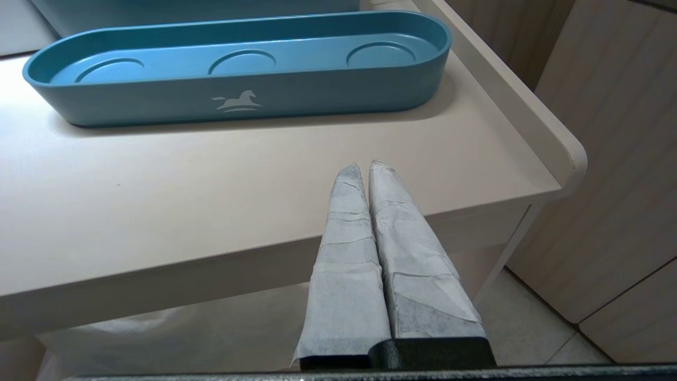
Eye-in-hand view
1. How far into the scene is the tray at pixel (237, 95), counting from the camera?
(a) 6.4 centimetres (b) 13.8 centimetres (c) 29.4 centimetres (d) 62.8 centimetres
c
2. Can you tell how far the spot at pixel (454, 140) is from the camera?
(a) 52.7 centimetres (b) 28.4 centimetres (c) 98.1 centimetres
b
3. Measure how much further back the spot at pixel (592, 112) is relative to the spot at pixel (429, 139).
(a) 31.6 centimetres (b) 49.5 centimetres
a
